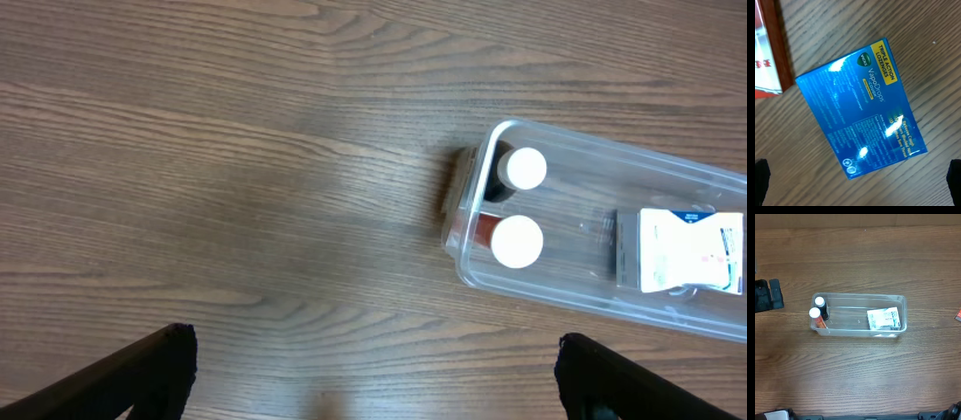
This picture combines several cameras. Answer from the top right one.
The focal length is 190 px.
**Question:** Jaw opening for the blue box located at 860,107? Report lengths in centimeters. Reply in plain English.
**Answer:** Measured across, the blue box located at 860,107 comes to 8.0 cm.

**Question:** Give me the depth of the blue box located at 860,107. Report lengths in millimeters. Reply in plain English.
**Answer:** The camera is separated from the blue box located at 860,107 by 161 mm.

